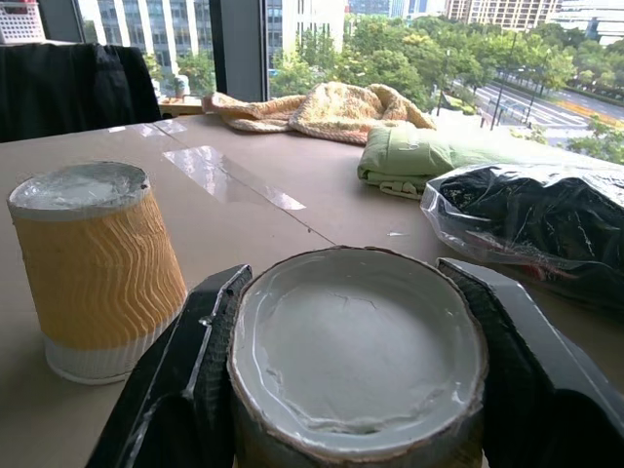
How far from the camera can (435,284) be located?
0.258 ft

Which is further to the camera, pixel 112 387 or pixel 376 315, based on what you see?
pixel 112 387

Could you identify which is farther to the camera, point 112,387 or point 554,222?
point 554,222

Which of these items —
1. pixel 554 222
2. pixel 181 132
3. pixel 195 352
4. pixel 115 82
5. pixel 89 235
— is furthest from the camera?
pixel 115 82

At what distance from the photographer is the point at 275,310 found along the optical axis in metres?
0.078

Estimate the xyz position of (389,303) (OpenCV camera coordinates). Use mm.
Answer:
(17, 14, 79)

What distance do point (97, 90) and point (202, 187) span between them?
1.947 ft

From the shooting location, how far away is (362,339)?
0.238 feet

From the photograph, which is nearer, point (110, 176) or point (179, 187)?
point (110, 176)

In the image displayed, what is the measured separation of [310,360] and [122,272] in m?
0.147

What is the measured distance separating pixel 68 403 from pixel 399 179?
1.135 ft

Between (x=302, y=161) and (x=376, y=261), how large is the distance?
0.423 m

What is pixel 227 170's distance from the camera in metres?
0.476

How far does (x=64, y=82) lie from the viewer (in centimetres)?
83.7

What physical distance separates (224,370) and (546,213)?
10.98 inches

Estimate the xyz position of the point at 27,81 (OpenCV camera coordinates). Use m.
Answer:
(-0.601, -0.328, 0.823)

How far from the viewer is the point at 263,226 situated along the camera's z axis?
1.166ft

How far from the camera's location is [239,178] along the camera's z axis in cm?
45.0

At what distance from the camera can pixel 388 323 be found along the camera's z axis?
0.247 ft

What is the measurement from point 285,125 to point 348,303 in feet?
1.851

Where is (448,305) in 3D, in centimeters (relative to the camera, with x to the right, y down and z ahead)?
(2.7, 1.4, 7.4)

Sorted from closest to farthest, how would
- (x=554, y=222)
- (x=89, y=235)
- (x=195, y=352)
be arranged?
1. (x=195, y=352)
2. (x=89, y=235)
3. (x=554, y=222)

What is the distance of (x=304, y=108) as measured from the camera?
62.4cm
